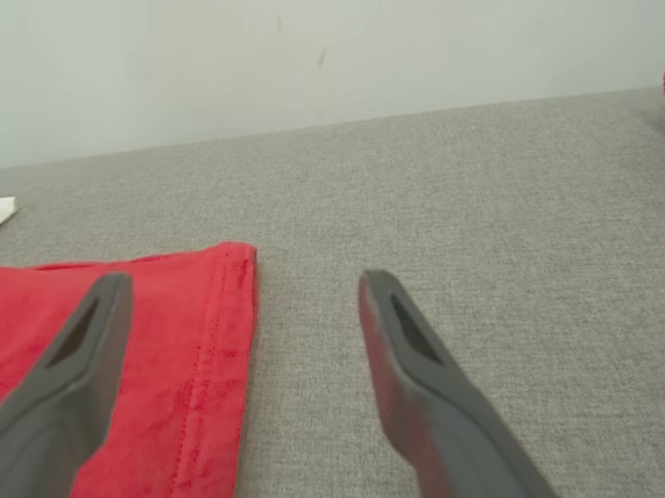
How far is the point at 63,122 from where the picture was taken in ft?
1.823

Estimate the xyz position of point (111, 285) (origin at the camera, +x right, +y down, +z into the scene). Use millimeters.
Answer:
(-40, 7, 99)

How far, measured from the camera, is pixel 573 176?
0.893 ft

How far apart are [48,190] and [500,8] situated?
37.5 cm

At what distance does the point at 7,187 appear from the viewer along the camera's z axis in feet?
1.204

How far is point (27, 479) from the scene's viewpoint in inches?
2.47

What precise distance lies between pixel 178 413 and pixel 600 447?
0.396ft

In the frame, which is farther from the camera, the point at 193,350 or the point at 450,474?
the point at 193,350

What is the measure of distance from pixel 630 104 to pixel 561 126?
0.050 metres

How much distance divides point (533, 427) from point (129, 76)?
0.490 metres

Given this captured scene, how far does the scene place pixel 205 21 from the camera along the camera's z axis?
49.7 centimetres

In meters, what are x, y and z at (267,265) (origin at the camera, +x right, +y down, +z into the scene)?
(-0.029, 0.007, 0.244)

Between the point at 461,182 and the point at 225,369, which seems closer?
the point at 225,369

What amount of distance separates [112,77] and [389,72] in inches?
10.27

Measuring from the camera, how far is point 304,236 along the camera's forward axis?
0.258m

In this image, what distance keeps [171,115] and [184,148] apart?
17.9 cm

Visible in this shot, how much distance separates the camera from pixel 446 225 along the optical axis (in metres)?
0.253

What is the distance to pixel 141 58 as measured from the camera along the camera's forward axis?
0.518 meters

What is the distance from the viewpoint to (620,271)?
0.706 feet

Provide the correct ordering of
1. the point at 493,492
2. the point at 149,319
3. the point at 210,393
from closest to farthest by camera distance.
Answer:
1. the point at 493,492
2. the point at 210,393
3. the point at 149,319

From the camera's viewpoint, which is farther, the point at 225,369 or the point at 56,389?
the point at 225,369

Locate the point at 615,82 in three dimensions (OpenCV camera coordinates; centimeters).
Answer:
(23.2, -13.8, 50.0)

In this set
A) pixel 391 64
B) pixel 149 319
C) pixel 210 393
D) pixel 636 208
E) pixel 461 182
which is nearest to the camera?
pixel 210 393
